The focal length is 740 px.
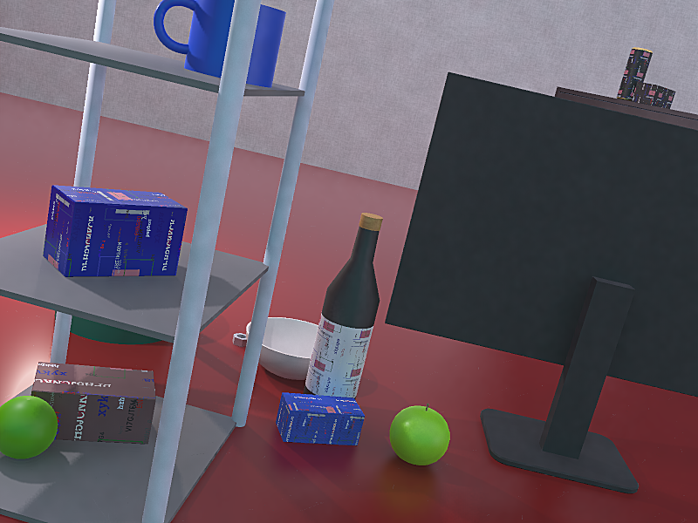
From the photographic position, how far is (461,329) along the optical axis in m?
1.094

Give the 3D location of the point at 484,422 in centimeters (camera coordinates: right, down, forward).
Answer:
(21.2, 25.1, 115.7)

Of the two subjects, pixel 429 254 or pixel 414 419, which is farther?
pixel 429 254

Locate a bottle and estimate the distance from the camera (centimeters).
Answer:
(346,319), 101.0 centimeters

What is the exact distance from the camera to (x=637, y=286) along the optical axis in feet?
3.488

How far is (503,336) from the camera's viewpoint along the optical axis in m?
1.093

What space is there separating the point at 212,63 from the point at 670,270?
70.9cm

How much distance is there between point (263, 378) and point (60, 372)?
1.134ft

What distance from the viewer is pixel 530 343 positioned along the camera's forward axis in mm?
1093

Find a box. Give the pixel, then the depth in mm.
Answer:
[112, 232], 749 mm

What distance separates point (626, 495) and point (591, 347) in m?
0.214

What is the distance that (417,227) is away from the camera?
106.2 centimetres

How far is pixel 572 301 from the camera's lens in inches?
42.28

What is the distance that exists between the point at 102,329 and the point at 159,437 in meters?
0.521

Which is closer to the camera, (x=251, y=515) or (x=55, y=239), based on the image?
(x=55, y=239)

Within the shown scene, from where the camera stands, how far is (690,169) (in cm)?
102.0

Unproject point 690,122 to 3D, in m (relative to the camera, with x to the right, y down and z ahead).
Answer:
(0.811, -0.330, 1.762)

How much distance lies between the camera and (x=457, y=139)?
3.376 feet

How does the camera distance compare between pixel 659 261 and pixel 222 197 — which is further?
pixel 659 261

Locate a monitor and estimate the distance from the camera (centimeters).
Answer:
[557,259], 106.1 centimeters
